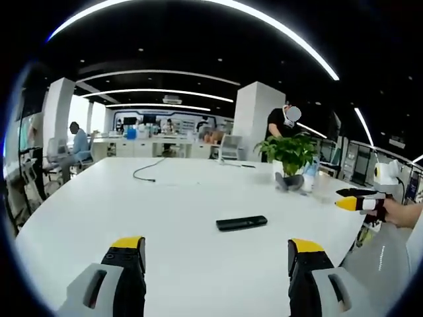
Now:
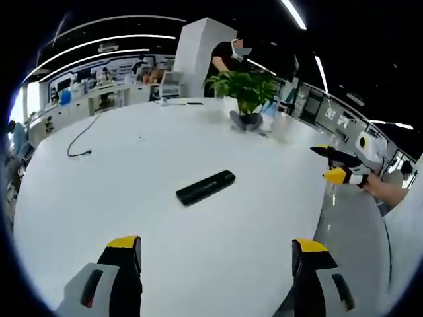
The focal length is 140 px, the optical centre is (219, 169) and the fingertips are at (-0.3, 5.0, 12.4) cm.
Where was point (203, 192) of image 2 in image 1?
[238, 226]
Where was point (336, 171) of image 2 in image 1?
[347, 198]
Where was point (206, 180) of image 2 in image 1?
[243, 219]
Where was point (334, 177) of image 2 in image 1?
[346, 204]
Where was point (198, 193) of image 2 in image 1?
[234, 226]
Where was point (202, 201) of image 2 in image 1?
[236, 233]
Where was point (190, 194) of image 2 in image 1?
[227, 225]
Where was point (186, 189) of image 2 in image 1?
[225, 221]
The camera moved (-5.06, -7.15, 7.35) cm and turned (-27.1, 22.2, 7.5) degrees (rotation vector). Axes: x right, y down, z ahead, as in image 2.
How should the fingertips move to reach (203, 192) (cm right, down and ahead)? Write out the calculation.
In image 1: (238, 226)
Lens distortion: too large to triangulate
Estimated depth ≈ 29.2 cm
Right of the camera = (x - centre x) × depth / focal length = (203 - 219) × 29.2 / 140 = -3.3 cm
Down from the camera = (y - centre y) × depth / focal length = (192 - 169) × 29.2 / 140 = 4.8 cm
From the fingertips = (right, down, depth) - fingertips = (-3.3, 4.8, 29.2) - (-0.3, 5.0, 12.4) = (-3.0, -0.2, 16.8) cm
Would closing now pinch that exact spot? no
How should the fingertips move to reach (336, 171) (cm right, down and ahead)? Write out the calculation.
In image 1: (347, 198)
Lens distortion: too large to triangulate
Estimated depth ≈ 18.6 cm
Right of the camera ≈ 20.9 cm
Down from the camera ≈ 0.3 cm
From the fingertips = (right, down, depth) - fingertips = (20.9, 0.3, 18.6) - (-0.3, 5.0, 12.4) = (21.2, -4.7, 6.2) cm
Would closing now pinch that exact spot? no
